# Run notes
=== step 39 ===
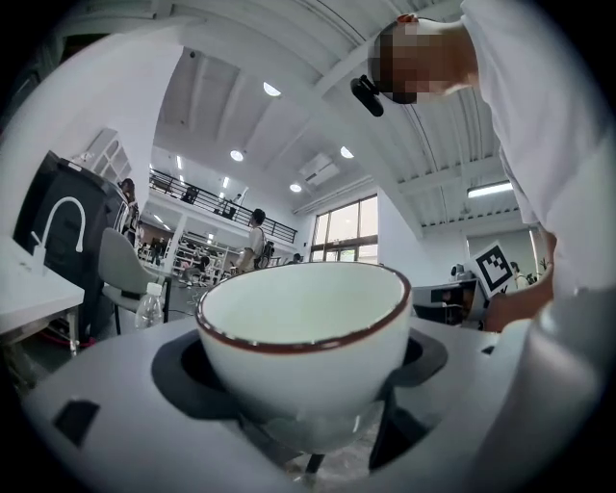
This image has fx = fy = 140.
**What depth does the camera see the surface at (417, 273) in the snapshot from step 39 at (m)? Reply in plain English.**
Depth: 3.14 metres.

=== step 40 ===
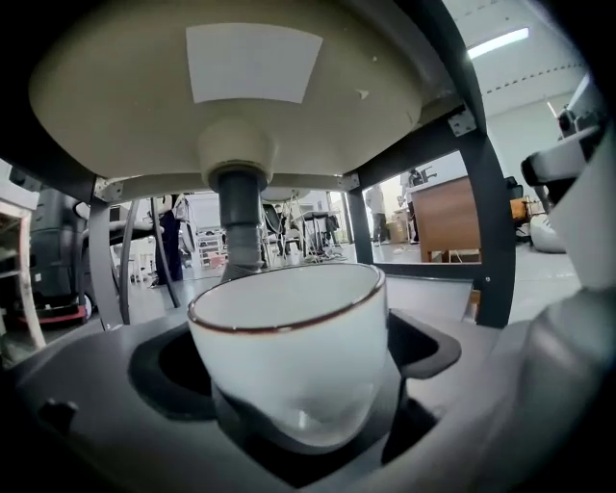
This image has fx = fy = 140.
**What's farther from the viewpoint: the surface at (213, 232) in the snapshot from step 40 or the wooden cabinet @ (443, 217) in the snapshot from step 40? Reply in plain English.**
the surface at (213, 232) in the snapshot from step 40

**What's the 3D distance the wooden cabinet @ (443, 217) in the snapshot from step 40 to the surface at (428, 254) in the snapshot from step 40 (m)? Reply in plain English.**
0.23 metres

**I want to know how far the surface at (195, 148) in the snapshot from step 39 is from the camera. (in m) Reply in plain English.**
About 4.40 metres.

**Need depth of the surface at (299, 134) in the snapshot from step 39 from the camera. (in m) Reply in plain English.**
4.26 metres, roughly.

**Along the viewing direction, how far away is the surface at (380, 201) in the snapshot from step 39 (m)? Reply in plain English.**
Its depth is about 4.57 metres.

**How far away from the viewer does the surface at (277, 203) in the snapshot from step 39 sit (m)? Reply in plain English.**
7.10 metres, roughly.

